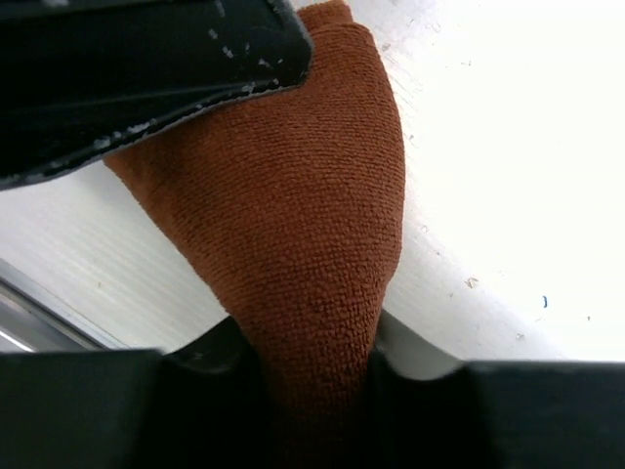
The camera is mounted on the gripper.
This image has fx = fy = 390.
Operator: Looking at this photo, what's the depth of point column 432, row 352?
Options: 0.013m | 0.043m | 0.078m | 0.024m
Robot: 0.078m
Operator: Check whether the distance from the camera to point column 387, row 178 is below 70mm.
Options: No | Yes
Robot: No
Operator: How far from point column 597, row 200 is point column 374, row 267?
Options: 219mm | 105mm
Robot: 105mm
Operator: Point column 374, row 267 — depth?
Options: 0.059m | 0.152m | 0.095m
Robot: 0.095m
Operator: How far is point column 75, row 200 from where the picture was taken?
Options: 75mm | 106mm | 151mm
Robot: 151mm
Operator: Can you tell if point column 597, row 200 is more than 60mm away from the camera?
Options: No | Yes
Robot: Yes
